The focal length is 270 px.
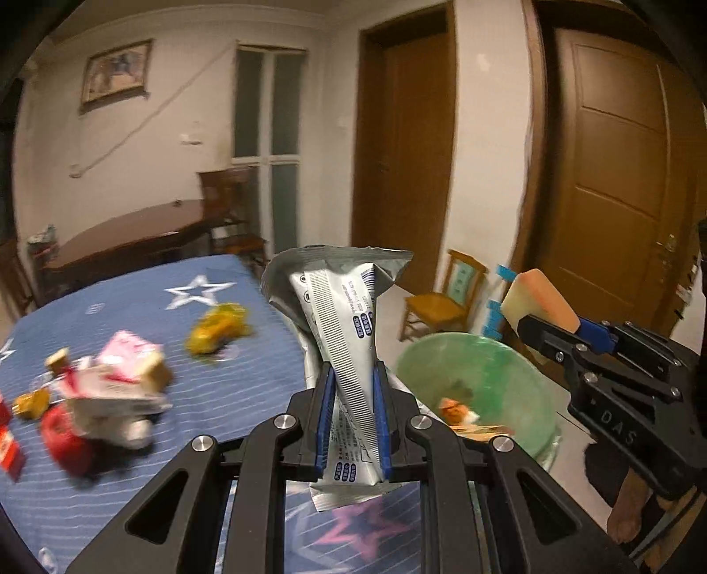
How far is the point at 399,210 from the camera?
185.5 centimetres

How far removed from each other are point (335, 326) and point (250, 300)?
15.50 inches

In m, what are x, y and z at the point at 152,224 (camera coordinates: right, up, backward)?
(-0.983, 0.378, -1.021)

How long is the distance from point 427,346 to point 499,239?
986 millimetres

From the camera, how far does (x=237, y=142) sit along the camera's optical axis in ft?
5.809

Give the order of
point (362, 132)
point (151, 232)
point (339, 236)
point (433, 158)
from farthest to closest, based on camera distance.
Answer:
point (339, 236) → point (362, 132) → point (433, 158) → point (151, 232)

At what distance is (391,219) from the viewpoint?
1944 mm

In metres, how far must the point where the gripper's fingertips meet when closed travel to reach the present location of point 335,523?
0.148

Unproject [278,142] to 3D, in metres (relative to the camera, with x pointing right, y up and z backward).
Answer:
(-0.634, 1.360, -1.976)

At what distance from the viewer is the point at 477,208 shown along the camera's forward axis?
1.162 metres

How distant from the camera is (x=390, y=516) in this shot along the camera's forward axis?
16.9cm

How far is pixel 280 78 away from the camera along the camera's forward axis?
1.665 m

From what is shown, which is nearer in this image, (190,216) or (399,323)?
(190,216)

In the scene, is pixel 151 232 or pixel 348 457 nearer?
pixel 348 457

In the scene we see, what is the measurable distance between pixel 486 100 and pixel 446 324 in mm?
1128

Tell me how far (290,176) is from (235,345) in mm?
2202

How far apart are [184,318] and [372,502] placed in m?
0.400

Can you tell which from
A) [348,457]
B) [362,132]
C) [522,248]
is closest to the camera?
[348,457]

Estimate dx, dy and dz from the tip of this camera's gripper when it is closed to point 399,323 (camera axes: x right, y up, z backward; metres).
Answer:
(0.289, -0.106, -1.516)

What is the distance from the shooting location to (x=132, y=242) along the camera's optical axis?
770mm

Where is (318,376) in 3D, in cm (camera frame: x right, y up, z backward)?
(-1.4, -3.1, -10.7)

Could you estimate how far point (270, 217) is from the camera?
226.8 cm

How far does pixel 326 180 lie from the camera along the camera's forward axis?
85.73 inches

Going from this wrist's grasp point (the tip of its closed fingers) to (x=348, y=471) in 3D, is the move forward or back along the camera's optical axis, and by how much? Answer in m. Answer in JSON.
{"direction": "back", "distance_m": 0.027}

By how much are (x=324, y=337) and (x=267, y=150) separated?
2365 mm

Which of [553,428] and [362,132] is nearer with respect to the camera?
[553,428]

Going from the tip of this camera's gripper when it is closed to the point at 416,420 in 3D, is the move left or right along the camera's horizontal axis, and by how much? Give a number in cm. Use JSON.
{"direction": "right", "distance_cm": 2.0}
